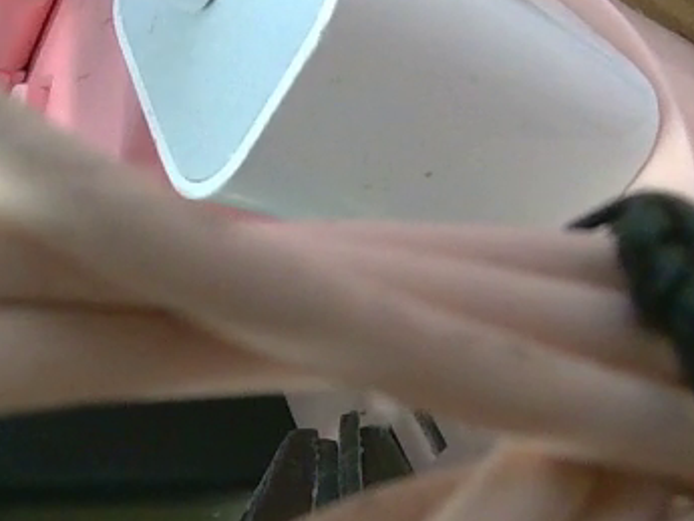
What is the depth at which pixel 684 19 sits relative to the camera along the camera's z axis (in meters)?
0.110

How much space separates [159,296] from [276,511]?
0.088 ft

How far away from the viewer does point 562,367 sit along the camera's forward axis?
0.211 feet

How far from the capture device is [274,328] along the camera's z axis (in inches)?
2.26

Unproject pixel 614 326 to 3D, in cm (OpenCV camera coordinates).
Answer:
(2.2, 0.6, 6.7)

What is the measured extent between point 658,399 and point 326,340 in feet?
0.095

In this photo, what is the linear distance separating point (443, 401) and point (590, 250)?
0.063 ft

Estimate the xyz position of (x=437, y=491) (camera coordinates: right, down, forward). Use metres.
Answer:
(0.008, 0.020, 0.069)

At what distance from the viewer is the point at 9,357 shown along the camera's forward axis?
0.171ft

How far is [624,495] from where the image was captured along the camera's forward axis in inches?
2.62

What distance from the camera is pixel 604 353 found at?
0.219 ft

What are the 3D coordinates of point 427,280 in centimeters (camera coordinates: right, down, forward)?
(0.6, 0.2, 6.3)

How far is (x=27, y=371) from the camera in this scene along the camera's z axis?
0.053 m

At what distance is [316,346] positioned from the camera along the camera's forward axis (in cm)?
5.8

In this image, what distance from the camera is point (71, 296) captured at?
0.055 metres
